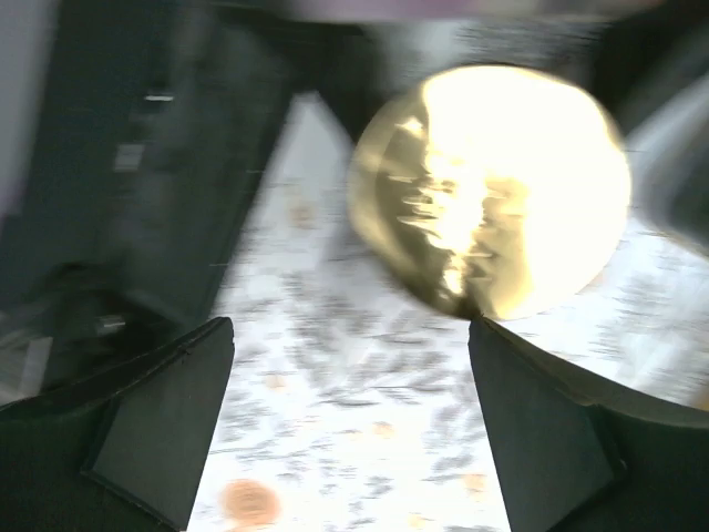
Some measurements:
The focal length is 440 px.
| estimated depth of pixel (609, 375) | 9 inches. |
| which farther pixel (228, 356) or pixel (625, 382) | Pixel (625, 382). |
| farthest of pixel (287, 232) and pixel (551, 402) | Pixel (287, 232). |
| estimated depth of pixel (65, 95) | 8 inches. |
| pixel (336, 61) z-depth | 8 inches. |
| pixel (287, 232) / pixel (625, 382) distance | 7 inches. |
